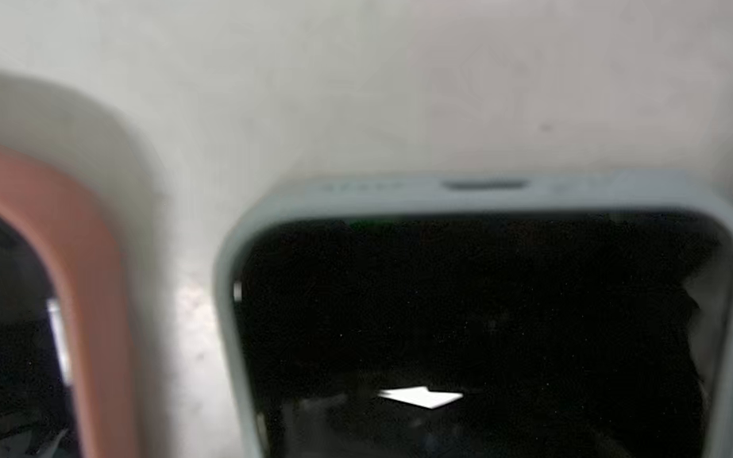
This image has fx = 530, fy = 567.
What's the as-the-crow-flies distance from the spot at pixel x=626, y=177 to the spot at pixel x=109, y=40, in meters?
approx 0.068 m
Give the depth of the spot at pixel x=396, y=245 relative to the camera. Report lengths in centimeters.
The camera is 7.5 cm from the spot at pixel x=396, y=245.
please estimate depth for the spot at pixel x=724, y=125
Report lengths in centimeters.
The spot at pixel x=724, y=125 sits about 6.3 cm away.
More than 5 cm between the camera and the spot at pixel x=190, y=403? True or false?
True
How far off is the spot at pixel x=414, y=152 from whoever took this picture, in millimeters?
Maybe 73 mm.
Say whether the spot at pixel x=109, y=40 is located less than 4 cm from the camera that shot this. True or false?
False
